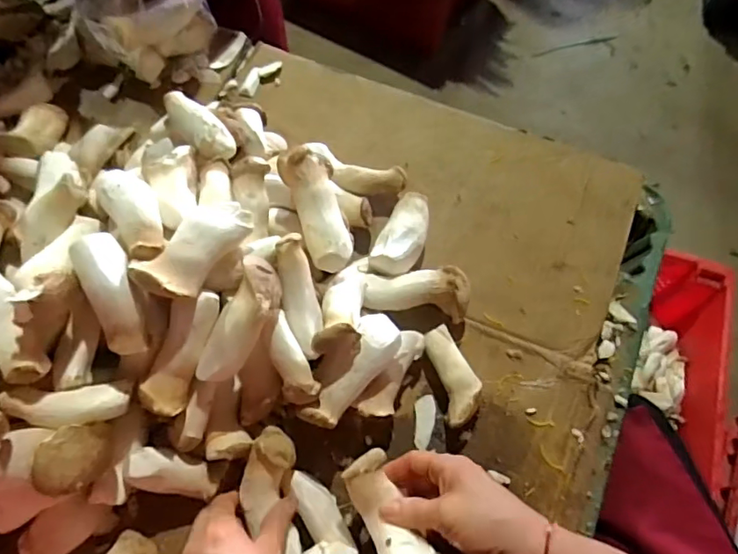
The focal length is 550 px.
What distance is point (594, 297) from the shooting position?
21.74 inches

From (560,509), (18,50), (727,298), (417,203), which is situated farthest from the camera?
(727,298)

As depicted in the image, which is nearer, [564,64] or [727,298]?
[727,298]

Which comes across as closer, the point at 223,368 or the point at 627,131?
the point at 223,368

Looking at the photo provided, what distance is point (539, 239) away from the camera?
58.1cm

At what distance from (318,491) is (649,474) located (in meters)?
0.323

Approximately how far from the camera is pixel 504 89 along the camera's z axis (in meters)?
1.662

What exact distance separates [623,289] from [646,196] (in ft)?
0.425

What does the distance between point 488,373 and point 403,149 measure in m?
0.268

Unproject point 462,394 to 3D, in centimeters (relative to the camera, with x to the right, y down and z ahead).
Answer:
(8.4, 10.5, 49.0)

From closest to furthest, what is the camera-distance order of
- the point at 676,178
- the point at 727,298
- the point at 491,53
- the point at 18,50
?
1. the point at 18,50
2. the point at 727,298
3. the point at 676,178
4. the point at 491,53

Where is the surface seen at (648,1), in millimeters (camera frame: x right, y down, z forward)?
(959, -944, 1872)

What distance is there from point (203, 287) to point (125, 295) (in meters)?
0.060

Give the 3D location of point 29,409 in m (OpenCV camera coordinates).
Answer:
(-0.256, 0.100, 0.412)

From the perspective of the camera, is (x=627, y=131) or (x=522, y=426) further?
(x=627, y=131)

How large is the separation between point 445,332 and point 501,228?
141 mm

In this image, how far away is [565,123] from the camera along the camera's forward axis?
5.627ft

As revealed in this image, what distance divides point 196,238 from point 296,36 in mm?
1690

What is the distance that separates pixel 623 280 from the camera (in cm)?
59.6

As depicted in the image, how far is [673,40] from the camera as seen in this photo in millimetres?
1768

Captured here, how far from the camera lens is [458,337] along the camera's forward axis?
1.775 feet

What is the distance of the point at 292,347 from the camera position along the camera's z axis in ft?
1.463

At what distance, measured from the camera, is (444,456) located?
1.392 feet
